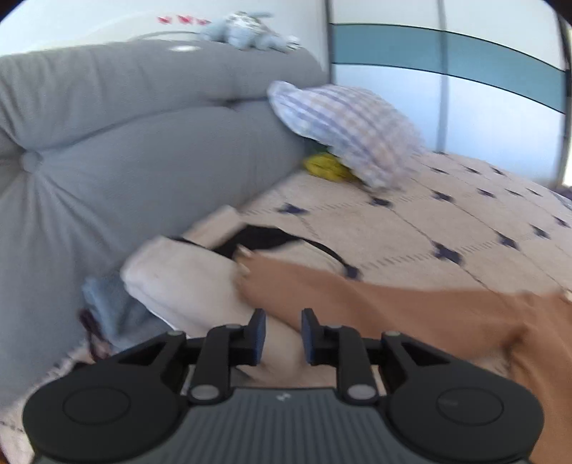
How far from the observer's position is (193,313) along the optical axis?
20.9 cm

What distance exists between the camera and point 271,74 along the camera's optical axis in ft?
2.00

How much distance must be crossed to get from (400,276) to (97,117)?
47.6 centimetres

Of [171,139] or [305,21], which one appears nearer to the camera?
[171,139]

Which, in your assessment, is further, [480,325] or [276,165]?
[276,165]

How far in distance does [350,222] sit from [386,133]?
309 mm

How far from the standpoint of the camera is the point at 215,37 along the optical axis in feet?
1.70

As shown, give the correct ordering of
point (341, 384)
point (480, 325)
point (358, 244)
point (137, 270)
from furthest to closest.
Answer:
1. point (358, 244)
2. point (480, 325)
3. point (137, 270)
4. point (341, 384)

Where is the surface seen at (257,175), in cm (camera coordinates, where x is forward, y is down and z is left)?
(55.7, -16.4, 5.4)

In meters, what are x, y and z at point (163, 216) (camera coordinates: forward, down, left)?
(0.352, -0.049, 0.170)

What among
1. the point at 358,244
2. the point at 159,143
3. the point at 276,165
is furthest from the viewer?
the point at 276,165

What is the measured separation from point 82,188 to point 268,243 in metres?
0.25

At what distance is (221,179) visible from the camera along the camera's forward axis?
0.46m

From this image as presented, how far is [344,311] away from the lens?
0.25m

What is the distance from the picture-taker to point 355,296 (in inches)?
10.33

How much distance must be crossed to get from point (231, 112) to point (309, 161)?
0.894 feet

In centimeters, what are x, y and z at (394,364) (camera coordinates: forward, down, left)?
(7.5, 3.6, -3.6)

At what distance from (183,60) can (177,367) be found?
20.73 inches

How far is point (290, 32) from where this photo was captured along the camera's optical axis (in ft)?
3.20

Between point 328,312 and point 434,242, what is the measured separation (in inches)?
11.42

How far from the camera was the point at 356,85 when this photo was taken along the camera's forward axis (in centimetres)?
139.8

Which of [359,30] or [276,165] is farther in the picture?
[359,30]

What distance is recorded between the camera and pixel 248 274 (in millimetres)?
237
